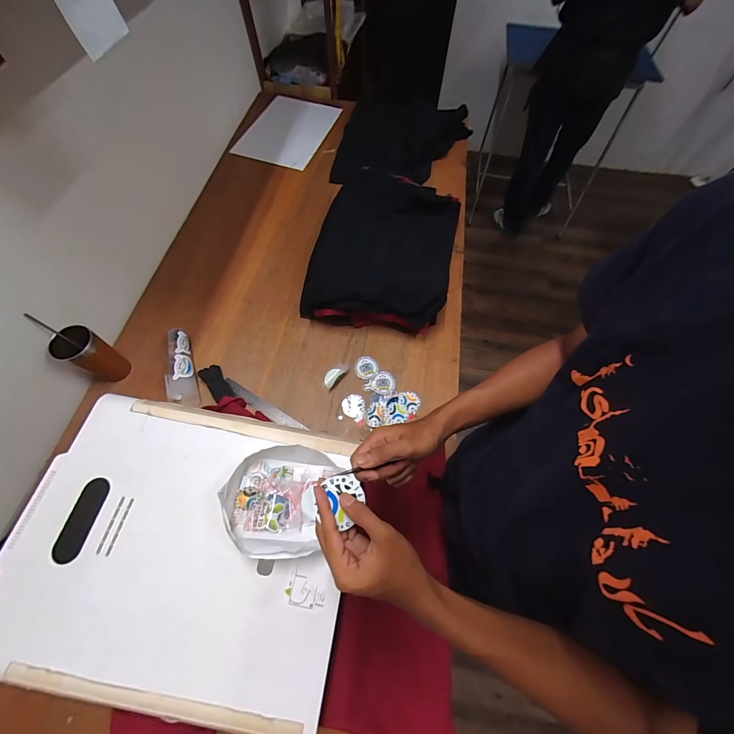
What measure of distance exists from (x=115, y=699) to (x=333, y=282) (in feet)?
2.564

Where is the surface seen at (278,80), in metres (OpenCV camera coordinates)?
(-0.357, -1.159, 1.284)

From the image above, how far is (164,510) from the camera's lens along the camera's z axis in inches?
20.18

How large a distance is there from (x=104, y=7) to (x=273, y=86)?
3.841 ft

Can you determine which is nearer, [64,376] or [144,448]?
[144,448]

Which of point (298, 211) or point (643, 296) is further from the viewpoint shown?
point (298, 211)

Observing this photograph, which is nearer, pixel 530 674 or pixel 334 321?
pixel 530 674

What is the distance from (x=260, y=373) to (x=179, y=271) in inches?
15.38

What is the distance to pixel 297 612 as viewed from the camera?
0.461 m

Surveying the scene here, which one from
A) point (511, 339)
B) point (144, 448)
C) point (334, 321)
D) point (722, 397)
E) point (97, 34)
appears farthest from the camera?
point (511, 339)

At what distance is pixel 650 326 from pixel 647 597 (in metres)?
0.193

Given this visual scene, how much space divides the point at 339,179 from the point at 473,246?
121.1 centimetres

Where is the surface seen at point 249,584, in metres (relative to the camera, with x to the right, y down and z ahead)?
(-0.177, 0.326, 0.476)

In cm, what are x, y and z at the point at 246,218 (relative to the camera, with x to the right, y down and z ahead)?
(-38.6, -47.5, 101.4)

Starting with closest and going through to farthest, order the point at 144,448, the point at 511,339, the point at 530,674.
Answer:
the point at 530,674 → the point at 144,448 → the point at 511,339

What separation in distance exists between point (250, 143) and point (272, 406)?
1.023m

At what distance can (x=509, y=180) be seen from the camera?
211.3 cm

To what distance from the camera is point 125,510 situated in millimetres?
511

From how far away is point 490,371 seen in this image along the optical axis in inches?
66.54

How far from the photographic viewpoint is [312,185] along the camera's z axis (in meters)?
1.092

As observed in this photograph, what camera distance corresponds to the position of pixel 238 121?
4.176ft

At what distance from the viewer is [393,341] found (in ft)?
2.783

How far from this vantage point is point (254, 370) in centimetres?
79.8
